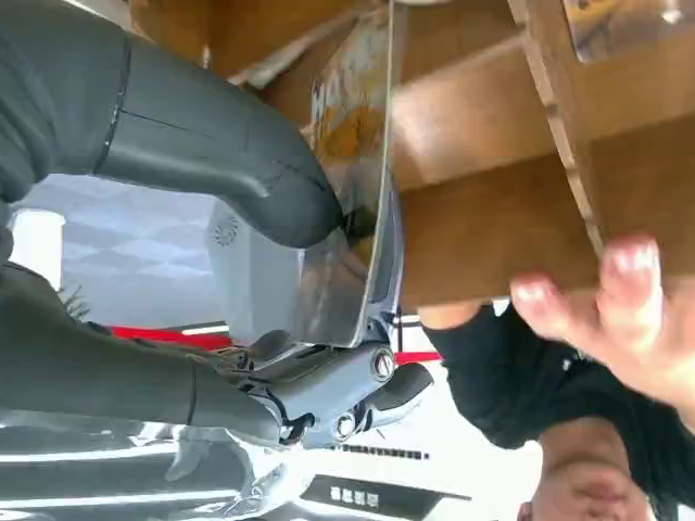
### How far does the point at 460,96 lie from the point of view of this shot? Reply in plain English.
It's 0.193m away.

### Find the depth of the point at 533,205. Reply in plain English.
Close to 0.207m.

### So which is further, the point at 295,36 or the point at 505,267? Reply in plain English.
The point at 505,267 lies farther out.

